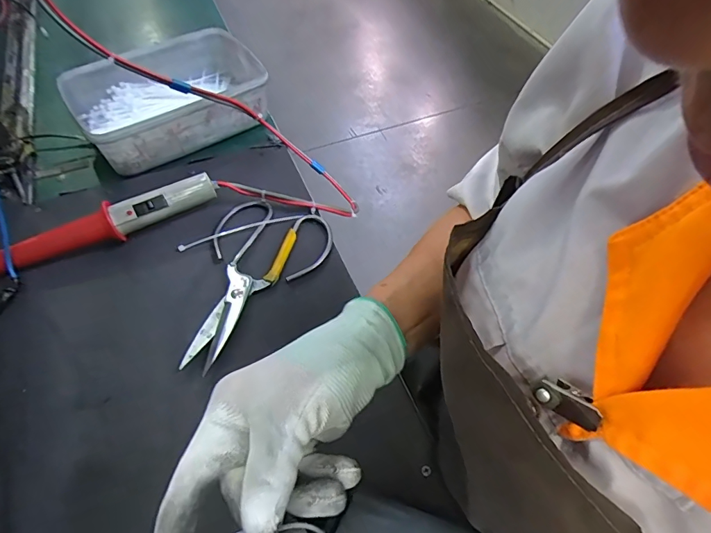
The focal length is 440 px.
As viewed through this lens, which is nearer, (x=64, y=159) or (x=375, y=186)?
(x=64, y=159)

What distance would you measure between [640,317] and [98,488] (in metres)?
0.372

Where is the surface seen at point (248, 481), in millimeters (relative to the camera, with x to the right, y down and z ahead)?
(-54, 110, 223)

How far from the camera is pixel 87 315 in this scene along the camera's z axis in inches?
16.52

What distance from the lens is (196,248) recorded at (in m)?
0.459

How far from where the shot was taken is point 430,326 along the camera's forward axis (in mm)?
317

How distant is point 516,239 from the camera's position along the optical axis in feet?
0.694

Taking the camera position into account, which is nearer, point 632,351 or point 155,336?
point 632,351

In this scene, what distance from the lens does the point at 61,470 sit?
33.2 centimetres

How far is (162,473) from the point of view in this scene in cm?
33.5

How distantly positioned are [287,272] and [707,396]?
1.147 ft

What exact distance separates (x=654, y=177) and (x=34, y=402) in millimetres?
452

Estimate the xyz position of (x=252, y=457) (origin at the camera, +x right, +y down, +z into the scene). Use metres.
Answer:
(-0.053, 0.098, 0.225)

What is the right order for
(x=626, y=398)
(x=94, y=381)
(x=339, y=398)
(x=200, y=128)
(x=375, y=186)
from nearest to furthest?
(x=626, y=398) < (x=339, y=398) < (x=94, y=381) < (x=200, y=128) < (x=375, y=186)

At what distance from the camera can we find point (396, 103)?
1.820 metres

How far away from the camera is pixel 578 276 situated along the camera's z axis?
0.619ft

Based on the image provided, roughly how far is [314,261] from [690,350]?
33.0 centimetres

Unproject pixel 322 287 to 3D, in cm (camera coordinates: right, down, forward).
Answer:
(-3.4, 2.2, 44.5)

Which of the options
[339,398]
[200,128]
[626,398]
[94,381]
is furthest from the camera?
[200,128]

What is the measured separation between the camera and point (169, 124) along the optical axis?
0.499 metres

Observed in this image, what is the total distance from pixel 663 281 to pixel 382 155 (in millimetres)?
1514

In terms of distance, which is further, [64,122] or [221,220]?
[64,122]

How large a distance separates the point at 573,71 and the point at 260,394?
0.743ft
